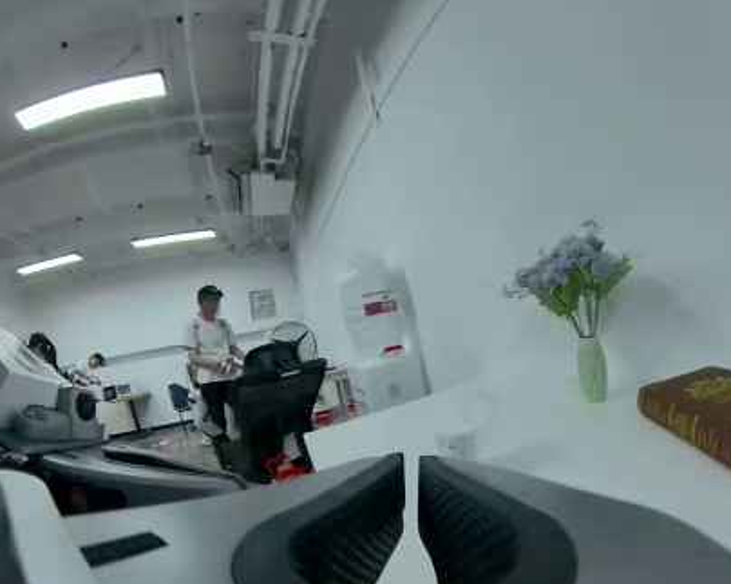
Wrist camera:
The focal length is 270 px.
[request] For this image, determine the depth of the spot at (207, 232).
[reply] ~4167 mm
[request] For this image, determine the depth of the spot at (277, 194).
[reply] ~3519 mm
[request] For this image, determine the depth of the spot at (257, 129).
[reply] ~2232 mm
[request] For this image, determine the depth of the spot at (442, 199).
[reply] ~1011 mm
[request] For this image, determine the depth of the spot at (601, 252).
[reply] ~372 mm
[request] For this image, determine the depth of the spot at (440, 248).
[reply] ~1057 mm
